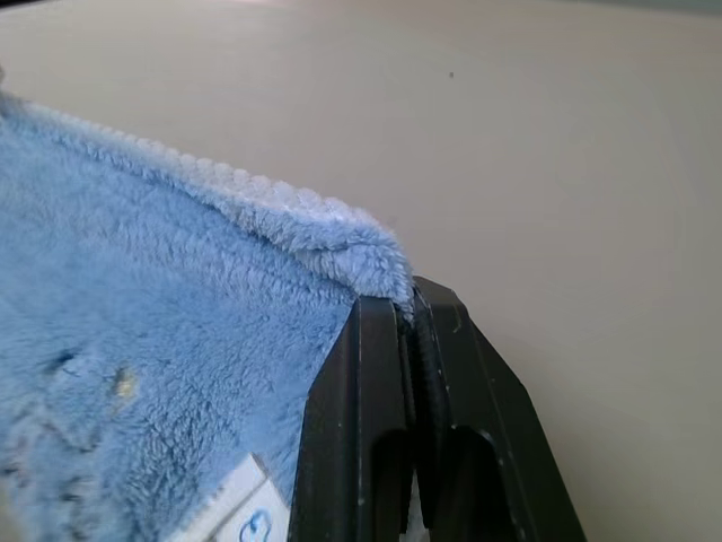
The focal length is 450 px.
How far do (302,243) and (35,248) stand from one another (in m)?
0.085

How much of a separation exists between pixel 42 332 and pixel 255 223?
0.060 meters

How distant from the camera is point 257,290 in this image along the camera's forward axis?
0.347ft

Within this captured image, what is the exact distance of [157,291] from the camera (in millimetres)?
112

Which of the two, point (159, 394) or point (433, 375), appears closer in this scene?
point (433, 375)

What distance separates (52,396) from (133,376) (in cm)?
1.8

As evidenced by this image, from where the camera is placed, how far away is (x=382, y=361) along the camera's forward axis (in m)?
0.067

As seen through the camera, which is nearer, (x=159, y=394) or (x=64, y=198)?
(x=159, y=394)

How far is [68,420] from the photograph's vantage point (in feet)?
0.305

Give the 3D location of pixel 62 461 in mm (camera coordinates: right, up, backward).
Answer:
(-59, -39, -88)

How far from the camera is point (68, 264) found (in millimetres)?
123

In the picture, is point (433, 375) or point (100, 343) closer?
point (433, 375)

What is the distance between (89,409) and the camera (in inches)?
3.70

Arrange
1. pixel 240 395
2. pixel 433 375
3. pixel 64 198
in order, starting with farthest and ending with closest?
1. pixel 64 198
2. pixel 240 395
3. pixel 433 375

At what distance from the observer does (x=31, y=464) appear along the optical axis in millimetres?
88

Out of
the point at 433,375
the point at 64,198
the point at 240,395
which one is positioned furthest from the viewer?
the point at 64,198

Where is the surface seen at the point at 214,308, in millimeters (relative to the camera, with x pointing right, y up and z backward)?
(-34, -9, -107)

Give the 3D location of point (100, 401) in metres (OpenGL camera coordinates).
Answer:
(-0.055, -0.028, -0.095)

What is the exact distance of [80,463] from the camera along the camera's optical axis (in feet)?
0.288

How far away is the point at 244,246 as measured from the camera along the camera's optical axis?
4.33 inches

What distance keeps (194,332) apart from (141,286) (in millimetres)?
23

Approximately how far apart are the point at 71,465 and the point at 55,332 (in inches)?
1.43

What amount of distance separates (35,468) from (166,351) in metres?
0.032
